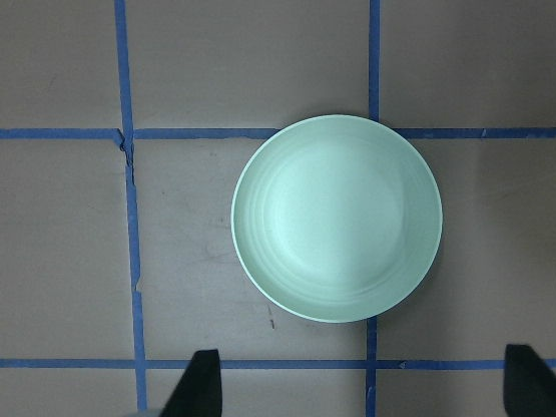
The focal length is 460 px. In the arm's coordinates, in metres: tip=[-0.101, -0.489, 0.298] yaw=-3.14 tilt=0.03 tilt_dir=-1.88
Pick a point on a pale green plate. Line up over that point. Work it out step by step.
Pale green plate: at (337, 217)
Going straight down, the gripper lands at: (335, 226)
Error right in the picture ≈ 0.002 m
Error up in the picture ≈ 0.009 m
Picture right, in the arm's axes = (cos(yaw), sin(yaw)) = (cos(-3.14), sin(-3.14)) = (-1.000, -0.002)
Picture up, in the arm's axes = (-sin(yaw), cos(yaw)) = (0.002, -1.000)
Move = error right * picture right + error up * picture up = 0.002 * (-1.000, -0.002) + 0.009 * (0.002, -1.000) = (-0.002, -0.009) m
New position = tip + move = (-0.101, -0.489) + (-0.002, -0.009) = (-0.103, -0.498) m
Distance to move = sqrt((-0.002)^2 + (-0.009)^2) = 0.009 m
Lined up before the move (within 0.02 m)? 0.009 < 0.02, so yes
